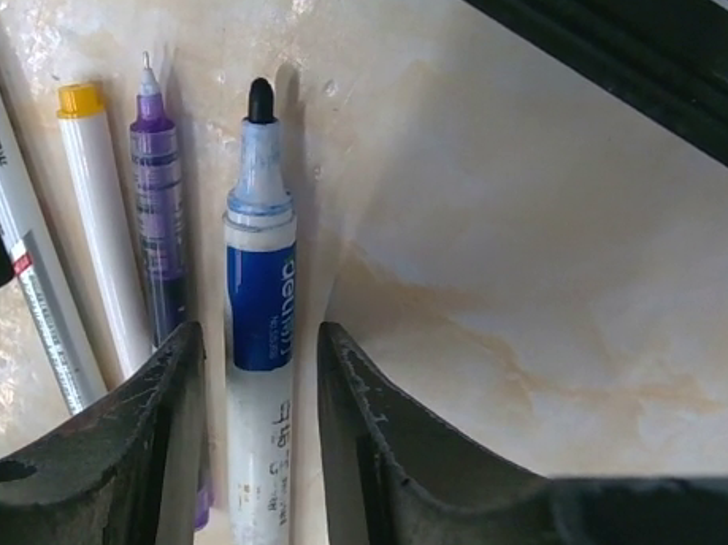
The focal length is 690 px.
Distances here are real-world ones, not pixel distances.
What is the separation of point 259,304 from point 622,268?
0.068 meters

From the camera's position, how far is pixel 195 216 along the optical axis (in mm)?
146

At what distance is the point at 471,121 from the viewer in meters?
0.124

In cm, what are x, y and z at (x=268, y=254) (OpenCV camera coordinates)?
(-1.9, -0.4, 13.1)

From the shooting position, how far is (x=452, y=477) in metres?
0.073

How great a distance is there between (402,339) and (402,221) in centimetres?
2.7

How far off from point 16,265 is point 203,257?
46mm

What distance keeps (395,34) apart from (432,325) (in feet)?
0.194

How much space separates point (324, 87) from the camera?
12.7cm

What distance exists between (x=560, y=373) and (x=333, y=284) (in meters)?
0.049

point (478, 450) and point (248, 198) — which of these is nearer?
point (478, 450)

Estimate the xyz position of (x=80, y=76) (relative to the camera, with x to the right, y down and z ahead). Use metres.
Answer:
(-0.060, -0.041, 0.137)

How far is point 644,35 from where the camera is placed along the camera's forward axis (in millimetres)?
94

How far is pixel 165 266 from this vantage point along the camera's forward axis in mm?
145

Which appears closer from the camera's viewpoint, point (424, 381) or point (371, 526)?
point (371, 526)

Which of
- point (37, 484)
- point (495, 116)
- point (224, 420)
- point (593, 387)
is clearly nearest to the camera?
point (37, 484)

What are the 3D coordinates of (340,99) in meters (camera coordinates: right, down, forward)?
(-0.005, -0.033, 0.128)

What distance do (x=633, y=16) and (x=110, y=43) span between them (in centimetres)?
9.6

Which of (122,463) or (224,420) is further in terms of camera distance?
(224,420)

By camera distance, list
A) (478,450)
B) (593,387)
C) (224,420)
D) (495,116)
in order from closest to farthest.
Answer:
(478,450) < (495,116) < (593,387) < (224,420)

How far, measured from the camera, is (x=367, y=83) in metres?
0.125

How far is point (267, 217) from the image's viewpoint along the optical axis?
0.129 metres

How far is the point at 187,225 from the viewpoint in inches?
5.82
